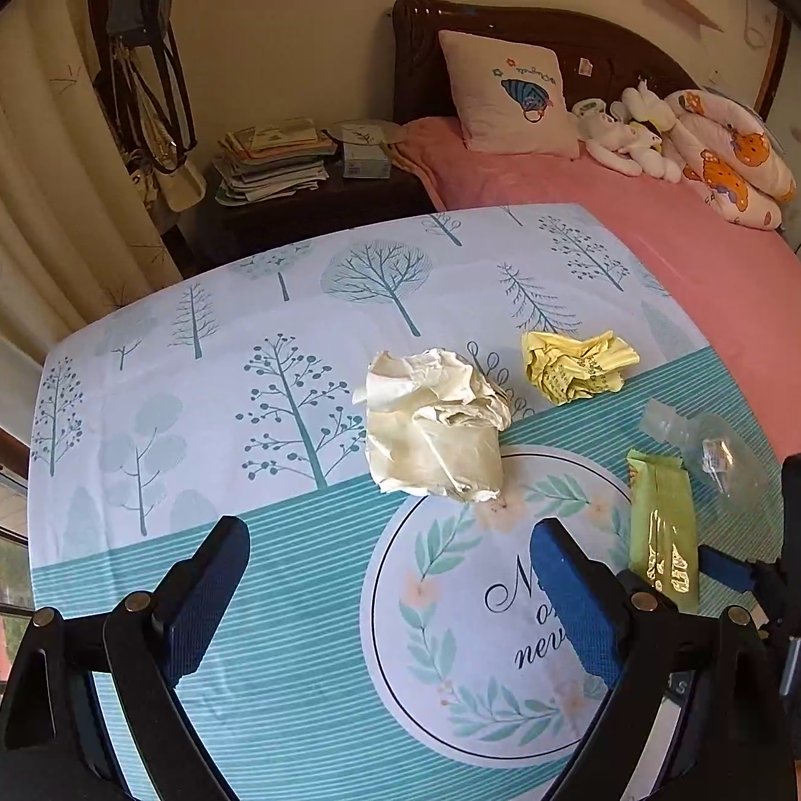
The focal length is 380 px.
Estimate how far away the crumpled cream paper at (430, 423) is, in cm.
18.7
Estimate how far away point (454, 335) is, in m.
0.273
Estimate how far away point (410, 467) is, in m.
0.192
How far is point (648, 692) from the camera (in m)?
0.043
